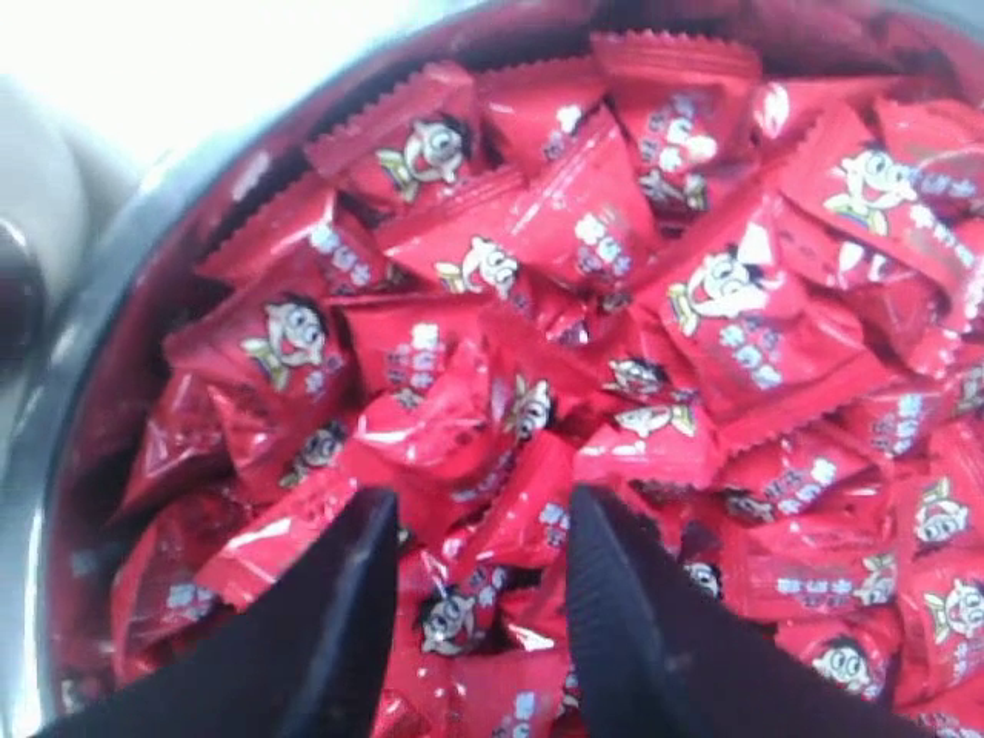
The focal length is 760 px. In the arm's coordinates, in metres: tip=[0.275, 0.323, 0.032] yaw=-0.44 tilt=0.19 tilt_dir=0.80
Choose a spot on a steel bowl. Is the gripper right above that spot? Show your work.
Steel bowl: at (100, 375)
Where the gripper would land: (480, 505)
Gap right in the image ≈ -0.062 m
Gap up in the image ≈ 0.023 m
Image right, in the arm's axes = (cos(yaw), sin(yaw)) = (cos(-0.44), sin(-0.44)) = (0.905, -0.426)
Image up, in the arm's axes = (-sin(yaw), cos(yaw)) = (0.426, 0.905)
Move = gap right × image right + gap up × image up = -0.062 × (0.905, -0.426) + 0.023 × (0.426, 0.905) = (-0.046, 0.047) m
New position = tip + move = (0.275, 0.323) + (-0.046, 0.047) = (0.229, 0.370) m
Distance to move = √((-0.046)² + 0.047²) = 0.066 m
Lined up (within 0.02 m)? 0.066 ≥ 0.02, so no
